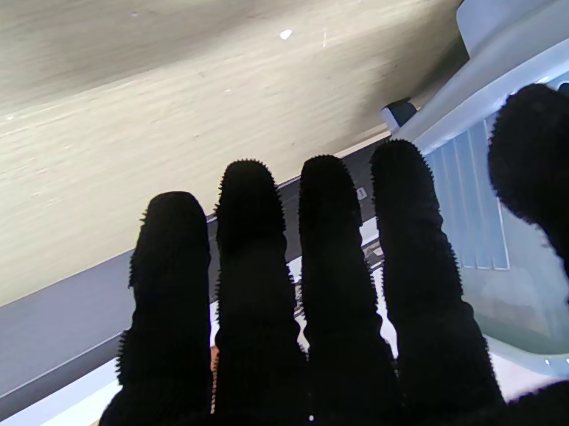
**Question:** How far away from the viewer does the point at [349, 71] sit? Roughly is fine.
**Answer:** 26 cm

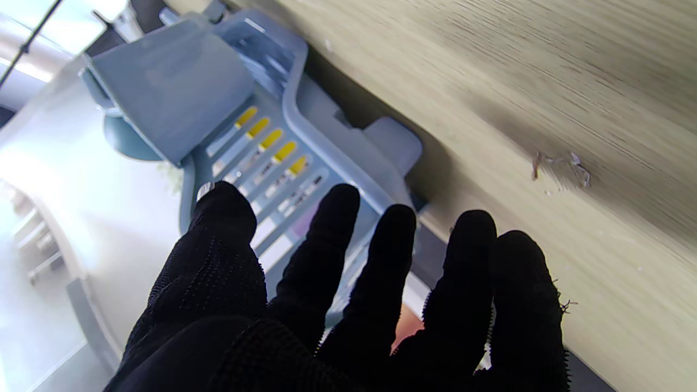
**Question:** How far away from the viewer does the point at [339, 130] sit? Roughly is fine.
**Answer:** 25 cm

